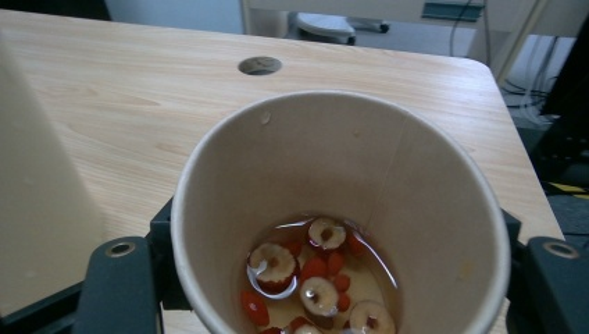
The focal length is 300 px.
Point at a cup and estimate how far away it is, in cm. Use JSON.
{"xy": [332, 153], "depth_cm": 11.8}
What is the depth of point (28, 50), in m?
0.378
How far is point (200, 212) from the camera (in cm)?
7.9
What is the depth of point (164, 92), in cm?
30.0
